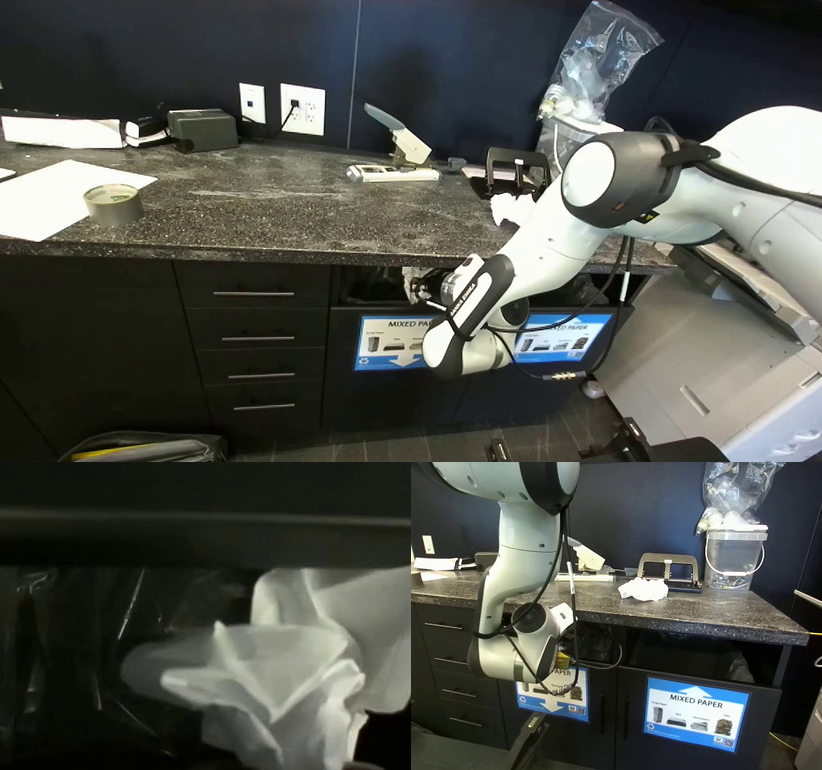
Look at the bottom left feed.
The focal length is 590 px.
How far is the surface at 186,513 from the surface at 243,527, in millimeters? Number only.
11

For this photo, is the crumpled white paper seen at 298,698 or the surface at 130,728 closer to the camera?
crumpled white paper seen at 298,698

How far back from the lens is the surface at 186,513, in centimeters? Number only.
10.3

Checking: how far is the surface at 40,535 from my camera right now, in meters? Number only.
0.097

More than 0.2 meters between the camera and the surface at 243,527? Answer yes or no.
No.

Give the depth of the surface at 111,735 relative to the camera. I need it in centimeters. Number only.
47.2

